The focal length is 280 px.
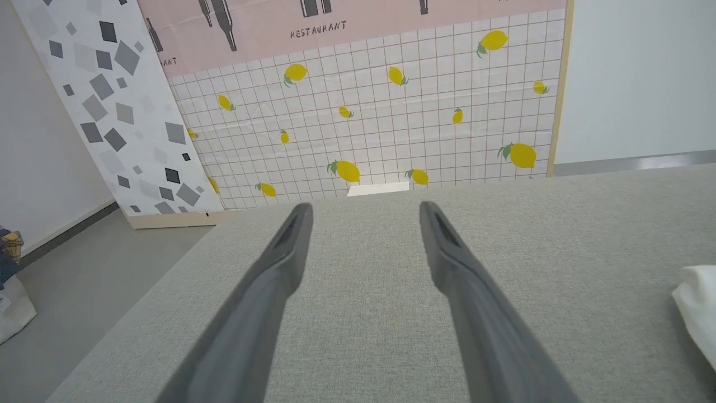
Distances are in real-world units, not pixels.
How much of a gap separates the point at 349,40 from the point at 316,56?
0.114m

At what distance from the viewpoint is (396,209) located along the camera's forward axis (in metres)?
0.428

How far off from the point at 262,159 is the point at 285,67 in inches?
14.00

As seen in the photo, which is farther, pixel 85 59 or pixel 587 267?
pixel 85 59

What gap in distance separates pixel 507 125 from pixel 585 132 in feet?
1.369

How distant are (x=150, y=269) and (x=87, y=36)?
885 millimetres

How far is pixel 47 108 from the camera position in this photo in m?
1.343

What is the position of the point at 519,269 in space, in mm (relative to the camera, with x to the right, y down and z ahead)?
(164, 78, 270)

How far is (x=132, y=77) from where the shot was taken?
0.973 m

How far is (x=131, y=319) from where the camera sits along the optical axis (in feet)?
1.047

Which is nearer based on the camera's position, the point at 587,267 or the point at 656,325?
the point at 656,325

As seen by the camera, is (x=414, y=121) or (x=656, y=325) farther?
(x=414, y=121)

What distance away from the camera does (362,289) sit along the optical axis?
290mm

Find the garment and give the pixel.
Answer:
[698, 307]

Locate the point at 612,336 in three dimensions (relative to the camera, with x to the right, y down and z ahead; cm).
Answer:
(19.7, 11.1, 19.8)

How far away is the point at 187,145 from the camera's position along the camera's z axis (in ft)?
3.553

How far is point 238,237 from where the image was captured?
448 millimetres

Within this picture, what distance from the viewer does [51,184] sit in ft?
4.525
